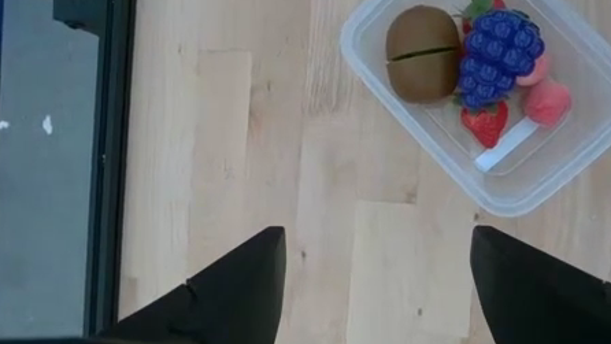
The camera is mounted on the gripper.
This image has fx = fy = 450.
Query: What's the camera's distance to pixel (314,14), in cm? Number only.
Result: 35.5
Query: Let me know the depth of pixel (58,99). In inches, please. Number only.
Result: 56.0
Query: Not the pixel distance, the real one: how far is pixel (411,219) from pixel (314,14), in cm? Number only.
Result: 18.0
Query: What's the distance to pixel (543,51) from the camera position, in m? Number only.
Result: 0.259
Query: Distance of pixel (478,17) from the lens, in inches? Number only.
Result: 10.5
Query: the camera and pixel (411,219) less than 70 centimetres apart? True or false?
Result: True.
